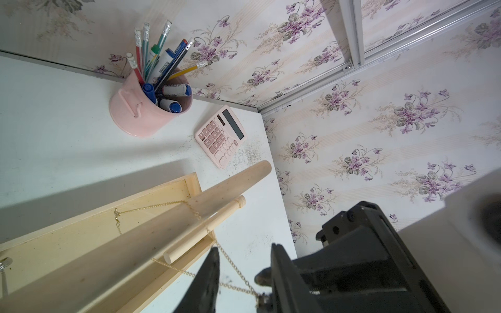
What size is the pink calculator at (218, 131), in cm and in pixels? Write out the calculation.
True size ≈ 11.8 cm
Edges: (208, 119), (236, 152)
Size in pixels = √((236 - 208)² + (152 - 119)²) = 43 px
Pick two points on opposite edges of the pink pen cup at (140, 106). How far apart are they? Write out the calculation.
True size ≈ 9.9 cm
Edges: (113, 95), (171, 119)
Size in pixels = √((171 - 113)² + (119 - 95)²) = 63 px
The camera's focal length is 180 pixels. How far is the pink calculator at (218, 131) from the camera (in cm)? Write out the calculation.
Depth = focal length · true size / size in pixels = 180 · 11.8 / 43 = 49.4 cm
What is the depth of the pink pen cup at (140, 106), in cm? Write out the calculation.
Depth = focal length · true size / size in pixels = 180 · 9.9 / 63 = 28.3 cm
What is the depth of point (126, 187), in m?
0.303
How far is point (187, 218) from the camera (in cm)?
10.9
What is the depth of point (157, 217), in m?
0.101
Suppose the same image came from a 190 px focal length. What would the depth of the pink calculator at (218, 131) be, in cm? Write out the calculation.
Depth = focal length · true size / size in pixels = 190 · 11.8 / 43 = 52.1 cm
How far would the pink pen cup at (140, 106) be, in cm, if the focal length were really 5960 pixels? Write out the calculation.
Depth = focal length · true size / size in pixels = 5960 · 9.9 / 63 = 936.6 cm
